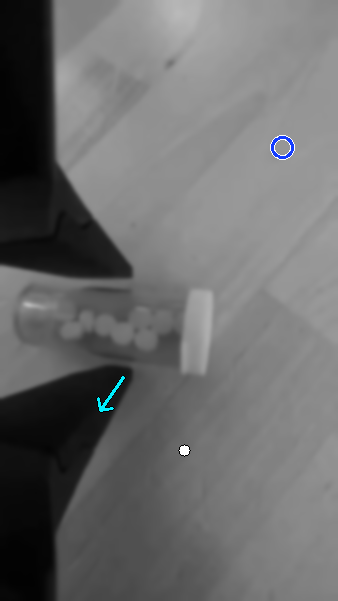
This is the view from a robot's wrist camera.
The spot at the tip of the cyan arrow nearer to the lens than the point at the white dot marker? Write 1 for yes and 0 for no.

1

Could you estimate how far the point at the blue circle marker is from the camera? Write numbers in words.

five inches

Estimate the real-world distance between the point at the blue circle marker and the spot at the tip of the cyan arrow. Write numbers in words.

five inches

